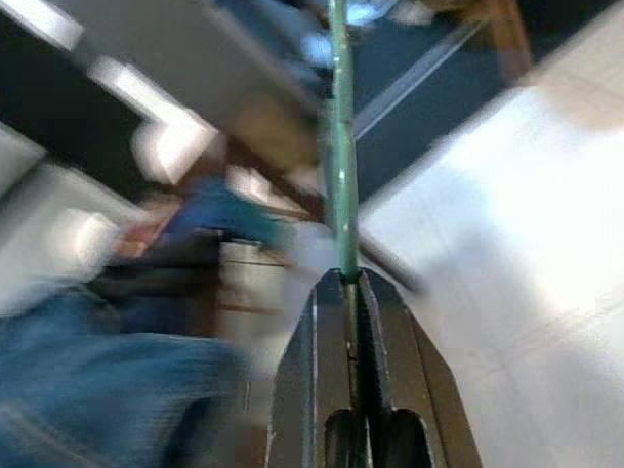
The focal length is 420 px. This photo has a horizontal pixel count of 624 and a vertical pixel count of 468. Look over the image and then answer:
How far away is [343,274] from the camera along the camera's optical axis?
102 millimetres

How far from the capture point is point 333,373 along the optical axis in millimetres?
71

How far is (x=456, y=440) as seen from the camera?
63 mm

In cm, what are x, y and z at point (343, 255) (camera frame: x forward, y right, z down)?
(10.5, 0.8, 0.5)

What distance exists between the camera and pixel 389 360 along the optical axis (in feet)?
0.238

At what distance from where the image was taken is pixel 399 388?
0.223 feet

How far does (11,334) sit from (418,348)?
419mm

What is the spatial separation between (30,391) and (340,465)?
0.270m

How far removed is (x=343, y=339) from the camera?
7.8 cm

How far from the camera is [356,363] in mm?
87

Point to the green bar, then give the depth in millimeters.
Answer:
[342,141], 115 millimeters

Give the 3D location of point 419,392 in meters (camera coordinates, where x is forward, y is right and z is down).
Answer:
(0.068, 0.018, 0.026)

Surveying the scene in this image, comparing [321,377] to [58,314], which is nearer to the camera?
[321,377]

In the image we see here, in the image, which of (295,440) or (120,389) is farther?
(120,389)

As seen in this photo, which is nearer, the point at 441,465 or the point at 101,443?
the point at 441,465

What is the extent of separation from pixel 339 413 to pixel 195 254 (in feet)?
1.257

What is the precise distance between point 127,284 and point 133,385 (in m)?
0.166

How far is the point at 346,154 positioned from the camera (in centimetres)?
11.3
